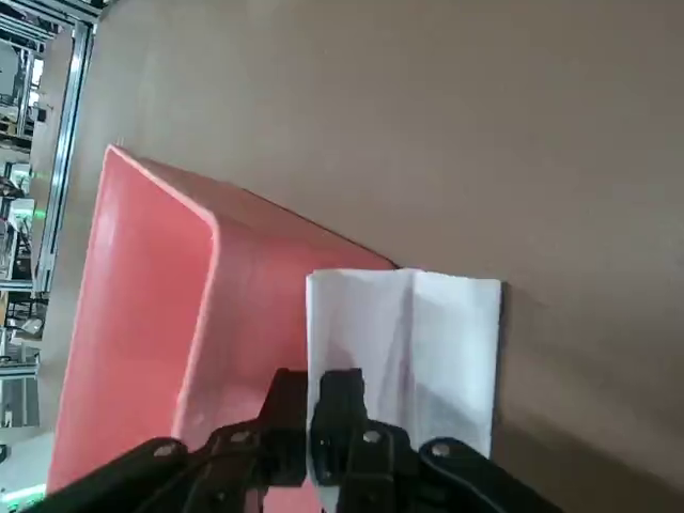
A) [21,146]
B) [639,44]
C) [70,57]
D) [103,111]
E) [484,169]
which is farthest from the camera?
[21,146]

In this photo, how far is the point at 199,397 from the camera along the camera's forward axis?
0.149 metres

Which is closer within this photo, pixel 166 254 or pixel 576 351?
pixel 576 351

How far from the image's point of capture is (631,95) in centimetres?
14.2

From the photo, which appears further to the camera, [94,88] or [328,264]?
[94,88]

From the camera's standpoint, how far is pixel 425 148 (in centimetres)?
21.0

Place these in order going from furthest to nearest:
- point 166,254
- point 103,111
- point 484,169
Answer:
point 103,111, point 166,254, point 484,169

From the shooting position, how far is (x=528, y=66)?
172 millimetres

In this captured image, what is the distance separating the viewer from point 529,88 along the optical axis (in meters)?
0.170

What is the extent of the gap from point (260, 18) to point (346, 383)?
0.357 meters

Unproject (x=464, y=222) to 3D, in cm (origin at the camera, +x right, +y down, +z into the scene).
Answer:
(5.4, -1.7, 18.8)

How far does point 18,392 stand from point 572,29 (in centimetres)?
442.3

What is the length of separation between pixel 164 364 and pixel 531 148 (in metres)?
0.363

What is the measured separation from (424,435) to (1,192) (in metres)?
3.695

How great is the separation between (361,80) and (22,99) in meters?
6.887

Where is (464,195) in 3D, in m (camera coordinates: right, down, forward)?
(0.055, -0.030, 0.189)

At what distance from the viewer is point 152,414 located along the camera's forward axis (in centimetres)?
39.9

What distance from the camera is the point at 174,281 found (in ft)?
1.215

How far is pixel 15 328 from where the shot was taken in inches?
173.94

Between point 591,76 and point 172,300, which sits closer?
point 591,76

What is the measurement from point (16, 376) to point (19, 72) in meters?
5.815

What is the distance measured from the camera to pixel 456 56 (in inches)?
7.89

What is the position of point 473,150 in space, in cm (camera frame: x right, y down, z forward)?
(5.9, -5.0, 18.8)
